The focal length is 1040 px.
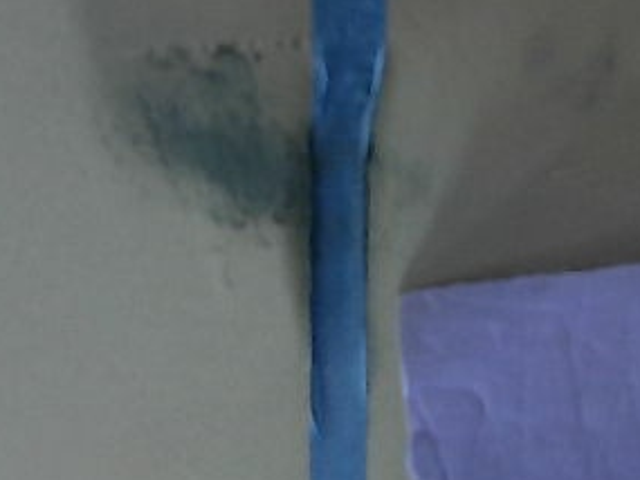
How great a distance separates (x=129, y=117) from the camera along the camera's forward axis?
0.495 feet

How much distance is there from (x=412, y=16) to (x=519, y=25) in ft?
0.049

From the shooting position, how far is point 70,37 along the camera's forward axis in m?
0.144

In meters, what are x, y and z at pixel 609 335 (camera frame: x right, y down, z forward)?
(0.043, 0.014, 0.152)

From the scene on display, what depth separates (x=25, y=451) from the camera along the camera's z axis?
0.191 m

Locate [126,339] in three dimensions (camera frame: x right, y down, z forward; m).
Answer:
(-0.031, 0.016, 0.175)

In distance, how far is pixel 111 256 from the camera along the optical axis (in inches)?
6.51

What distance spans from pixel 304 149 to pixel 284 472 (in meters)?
0.068

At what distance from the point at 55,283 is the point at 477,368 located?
0.067m

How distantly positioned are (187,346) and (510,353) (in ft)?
0.179

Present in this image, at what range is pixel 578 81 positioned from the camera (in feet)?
0.471

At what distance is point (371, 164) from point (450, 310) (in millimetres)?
26

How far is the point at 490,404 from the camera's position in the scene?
145 mm

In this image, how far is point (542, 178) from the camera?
153 millimetres

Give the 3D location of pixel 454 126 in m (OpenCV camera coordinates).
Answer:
(0.019, -0.016, 0.149)

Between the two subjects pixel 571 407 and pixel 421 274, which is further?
pixel 421 274

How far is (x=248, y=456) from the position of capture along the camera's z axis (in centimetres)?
19.0

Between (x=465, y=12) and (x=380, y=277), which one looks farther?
(x=380, y=277)

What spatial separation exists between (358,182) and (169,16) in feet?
0.118

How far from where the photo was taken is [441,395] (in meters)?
0.148
